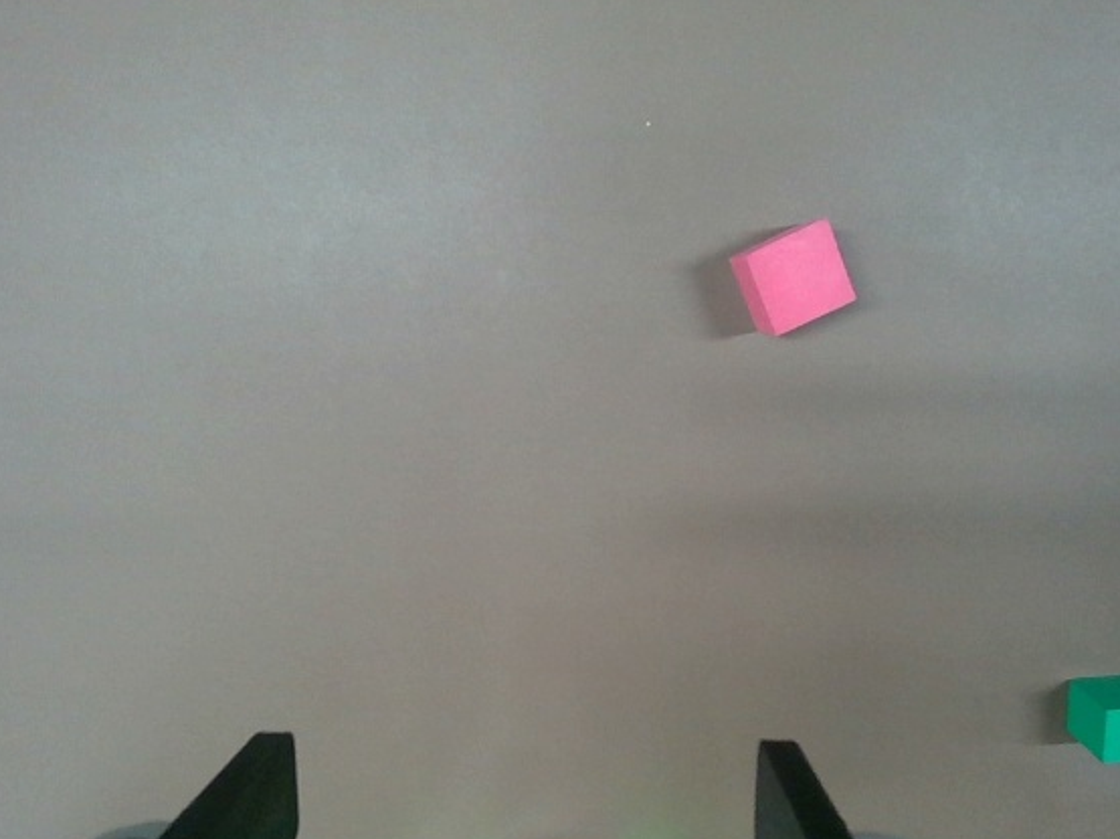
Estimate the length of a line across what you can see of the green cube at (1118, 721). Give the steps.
Real size ≈ 7.1 cm
Edge pixels: (1118, 676), (1118, 763)
Apparent size = 763 − 676 = 87 px
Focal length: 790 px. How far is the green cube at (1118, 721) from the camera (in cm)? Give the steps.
Distance = focal length × real size / apparent size = 790 × 7.1 / 87 = 64.5 cm
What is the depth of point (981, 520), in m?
0.628
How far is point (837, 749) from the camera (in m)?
0.683
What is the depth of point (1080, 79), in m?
0.546
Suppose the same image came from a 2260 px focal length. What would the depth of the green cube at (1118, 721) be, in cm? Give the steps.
Distance = focal length × real size / apparent size = 2260 × 7.1 / 87 = 184.4 cm
